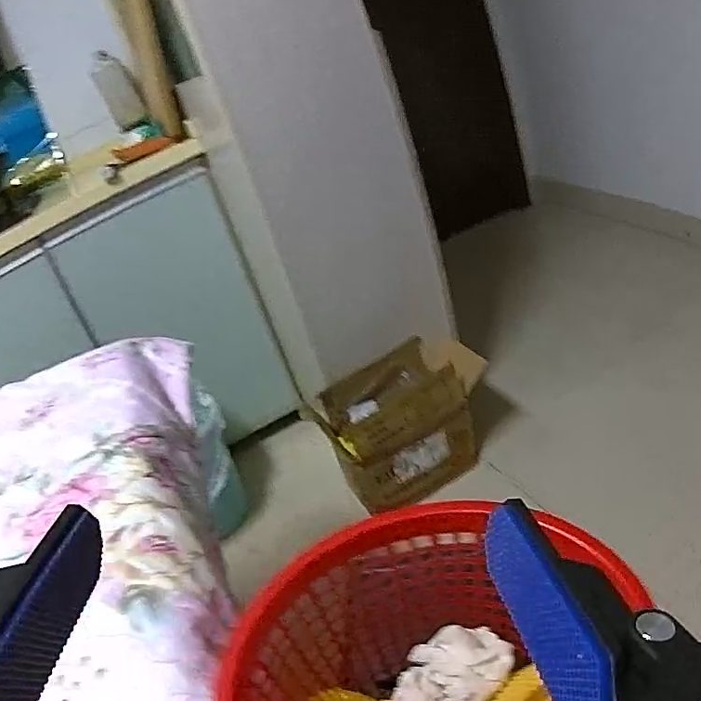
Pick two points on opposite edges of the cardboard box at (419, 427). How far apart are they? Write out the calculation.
Real size ≈ 29.4 cm
Edge pixels: (378, 360), (451, 479)
Size in the image = sqrt((451 - 378)^2 + (479 - 360)^2) = 140 px
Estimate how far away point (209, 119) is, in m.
0.971
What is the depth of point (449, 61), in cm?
187.6
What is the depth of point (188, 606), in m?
0.289
